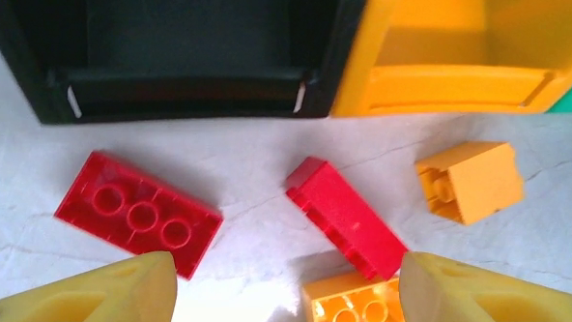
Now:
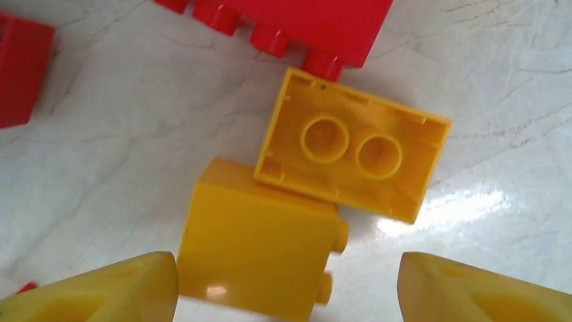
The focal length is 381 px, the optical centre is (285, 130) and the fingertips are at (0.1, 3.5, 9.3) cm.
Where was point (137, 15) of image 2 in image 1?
[267, 205]
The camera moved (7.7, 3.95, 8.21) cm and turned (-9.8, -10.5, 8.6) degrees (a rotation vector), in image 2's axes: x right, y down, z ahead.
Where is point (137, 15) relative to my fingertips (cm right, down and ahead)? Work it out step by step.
In image 1: (267, 205)
Lens distortion: small
Corrected for the turn = (267, 205) rotated by (9.8, 10.5, -8.6) degrees = (343, 136)
Parallax in x = 343 - 137 = 206 px
Pixels from centre = 343 - 285 = 58 px
Depth = (focal length * move right - pixels from centre * move ahead) / parallax = (381 * 7.7 - 58 * 8.21) / 206 = (2933.7 - 476.18) / 206 = 2457.52 / 206 = 11.9 cm
Right of the camera = (x - centre x) * depth / focal length = (137 - 285) * 11.9 / 381 = -4.6 cm
Down from the camera = (y - centre y) * depth / focal length = (15 - 130) * 11.9 / 381 = -3.6 cm
Offset = (right, down, depth) - fingertips = (-4.6, -3.6, 11.9) - (0.1, 3.5, 9.3) = (-4.7, -7.1, 2.6) cm
Between the fingers? no
